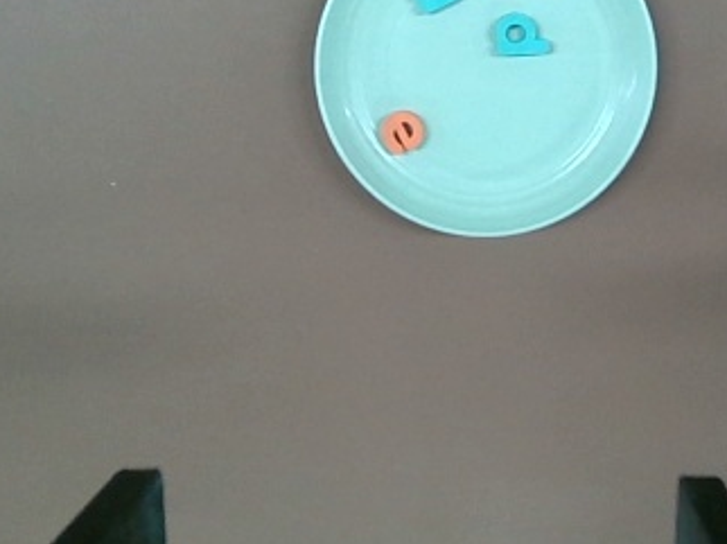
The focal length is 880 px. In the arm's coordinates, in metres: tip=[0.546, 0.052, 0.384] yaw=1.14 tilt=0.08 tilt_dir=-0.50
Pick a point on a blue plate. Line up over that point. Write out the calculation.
Blue plate: at (488, 21)
Spot straight below the gripper: (466, 151)
Gap right in the image ≈ 0.015 m
Gap up in the image ≈ 0.078 m
Image right, in the arm's axes = (cos(yaw), sin(yaw)) = (cos(1.14), sin(1.14)) = (0.418, 0.909)
Image up, in the arm's axes = (-sin(yaw), cos(yaw)) = (-0.909, 0.418)
Move = gap right * image right + gap up * image up = 0.015 * (0.418, 0.909) + 0.078 * (-0.909, 0.418) = (-0.065, 0.046) m
Goal = tip + move = (0.546, 0.052) + (-0.065, 0.046) = (0.481, 0.098) m
Distance to move = sqrt((-0.065)^2 + 0.046^2) = 0.080 m
Lined up already (within 0.02 m)? 0.080 >= 0.02, so no
